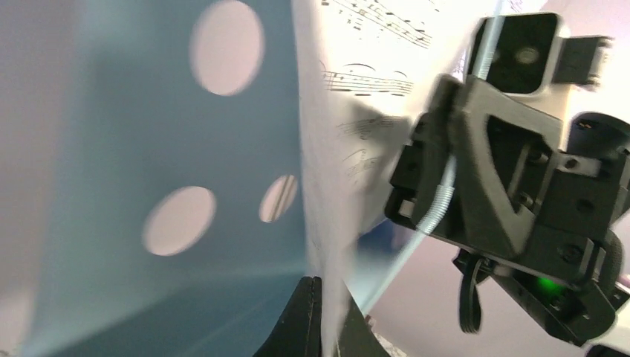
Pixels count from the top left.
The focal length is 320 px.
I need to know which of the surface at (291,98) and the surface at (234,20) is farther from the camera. The surface at (291,98).
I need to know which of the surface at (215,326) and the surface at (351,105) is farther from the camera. The surface at (351,105).
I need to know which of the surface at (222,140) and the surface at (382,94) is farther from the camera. The surface at (382,94).
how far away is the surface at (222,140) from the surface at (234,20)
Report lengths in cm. 3.0 cm.
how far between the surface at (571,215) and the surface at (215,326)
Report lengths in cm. 15.8 cm.
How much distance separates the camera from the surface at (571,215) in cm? 14.5 cm.
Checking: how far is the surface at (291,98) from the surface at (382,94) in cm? 6.2 cm.
